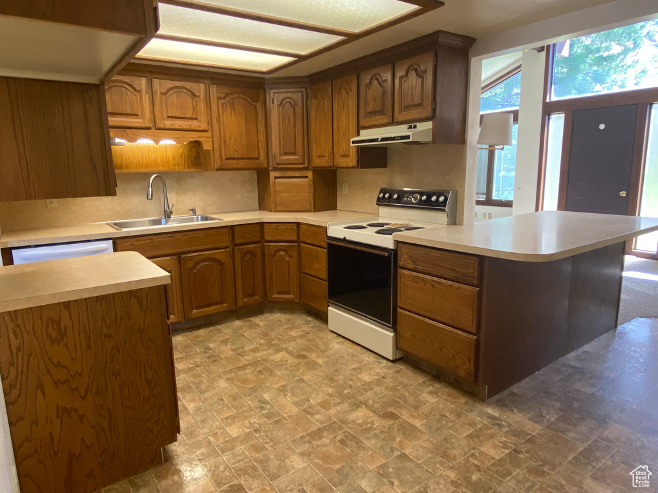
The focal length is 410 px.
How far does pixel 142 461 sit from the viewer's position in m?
1.82

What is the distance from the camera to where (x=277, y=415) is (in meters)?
2.26

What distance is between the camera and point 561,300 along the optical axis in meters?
2.73

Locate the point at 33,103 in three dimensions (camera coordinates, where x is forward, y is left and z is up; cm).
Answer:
(139, 99, 48)

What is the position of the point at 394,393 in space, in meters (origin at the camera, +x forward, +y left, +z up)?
(2.46, -0.39, -0.87)

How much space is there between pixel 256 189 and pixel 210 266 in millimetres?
1178

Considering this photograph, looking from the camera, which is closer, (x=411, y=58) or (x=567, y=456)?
(x=567, y=456)

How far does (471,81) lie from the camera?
2971 mm

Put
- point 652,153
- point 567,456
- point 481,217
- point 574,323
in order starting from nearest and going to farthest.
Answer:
point 567,456 < point 574,323 < point 652,153 < point 481,217

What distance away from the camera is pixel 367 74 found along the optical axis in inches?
129

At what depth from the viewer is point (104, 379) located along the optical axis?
1.68 m

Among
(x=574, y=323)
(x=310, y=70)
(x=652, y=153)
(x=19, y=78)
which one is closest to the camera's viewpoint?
(x=19, y=78)

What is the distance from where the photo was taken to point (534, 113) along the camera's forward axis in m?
5.39

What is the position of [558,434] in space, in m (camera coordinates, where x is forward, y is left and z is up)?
(2.03, -1.13, -0.93)

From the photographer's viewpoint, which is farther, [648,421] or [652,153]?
[652,153]

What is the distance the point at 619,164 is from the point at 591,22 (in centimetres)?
423

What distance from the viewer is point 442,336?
8.11ft

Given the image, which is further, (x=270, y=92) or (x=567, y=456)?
(x=270, y=92)

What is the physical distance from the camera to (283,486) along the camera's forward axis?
1.75m

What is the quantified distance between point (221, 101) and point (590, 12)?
2.80 metres

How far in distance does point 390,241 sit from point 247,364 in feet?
4.28

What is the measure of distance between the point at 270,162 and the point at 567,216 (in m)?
2.59

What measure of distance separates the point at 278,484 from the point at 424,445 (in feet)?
2.33
